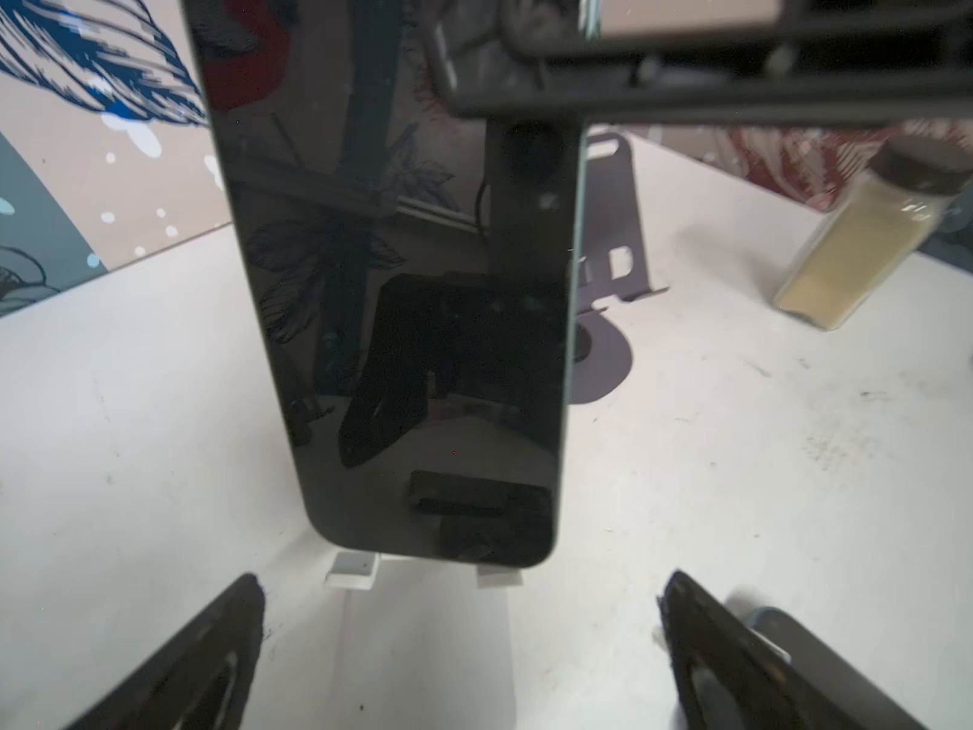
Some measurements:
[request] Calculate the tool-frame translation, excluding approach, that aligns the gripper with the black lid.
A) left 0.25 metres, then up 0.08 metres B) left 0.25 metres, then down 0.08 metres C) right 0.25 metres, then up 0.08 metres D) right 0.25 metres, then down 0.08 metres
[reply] C
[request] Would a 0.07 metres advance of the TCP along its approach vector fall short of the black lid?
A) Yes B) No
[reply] A
